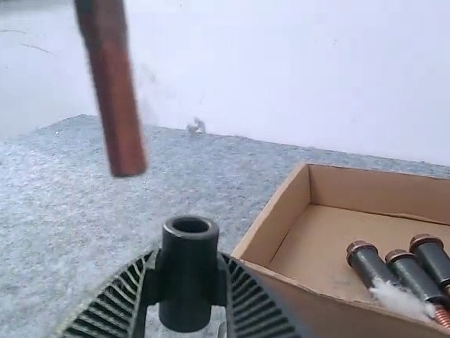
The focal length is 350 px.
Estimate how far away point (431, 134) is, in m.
0.375
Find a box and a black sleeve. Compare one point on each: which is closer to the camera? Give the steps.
Box: pixel (287, 210), depth ≈ 27.5 cm
Black sleeve: pixel (188, 265), depth ≈ 11.1 cm
Compare the depths: 11.1 < 27.5
Closer: black sleeve
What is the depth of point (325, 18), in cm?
38.8
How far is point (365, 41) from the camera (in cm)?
37.5
